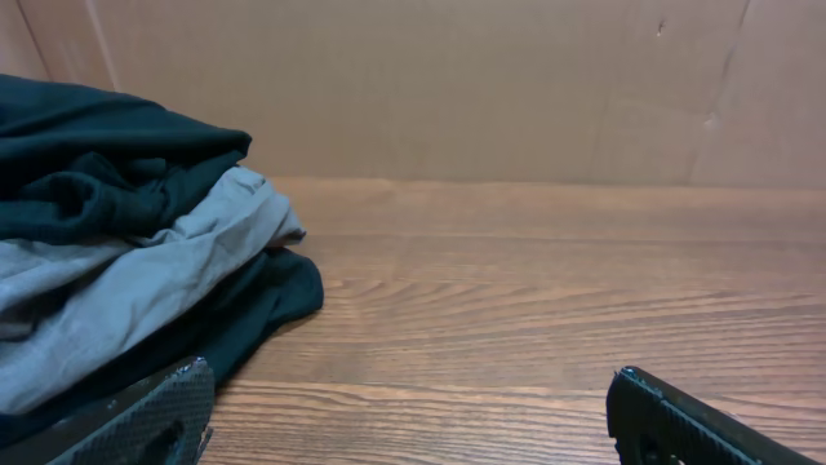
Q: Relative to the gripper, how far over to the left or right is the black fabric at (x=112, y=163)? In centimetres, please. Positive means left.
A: +18.4
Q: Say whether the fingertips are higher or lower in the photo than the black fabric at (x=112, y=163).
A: lower
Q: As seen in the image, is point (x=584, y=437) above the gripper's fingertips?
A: no
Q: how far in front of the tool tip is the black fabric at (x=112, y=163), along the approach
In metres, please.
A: 0.175
